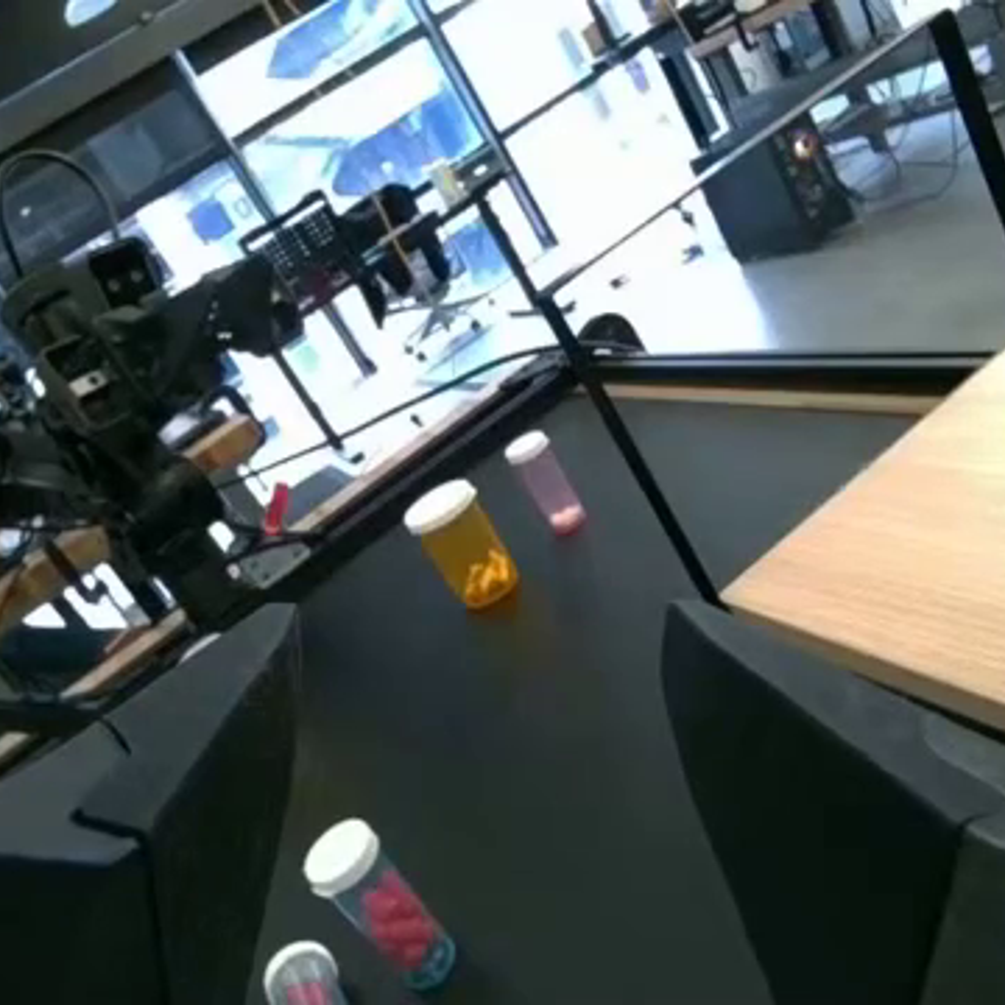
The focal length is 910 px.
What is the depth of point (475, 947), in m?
0.315
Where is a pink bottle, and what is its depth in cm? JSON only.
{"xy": [529, 450], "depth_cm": 57.1}
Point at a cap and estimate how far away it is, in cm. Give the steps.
Position in the image: (344, 852)
Endpoints: (313, 887), (370, 829)
Size in the image = √((370 - 313)² + (887 - 829)²) = 81 px
True size ≈ 2.6 cm
Distance = focal length × true size / size in the image = 910 × 2.6 / 81 = 29.2 cm
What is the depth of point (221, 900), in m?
0.077
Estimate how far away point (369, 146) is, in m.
3.581
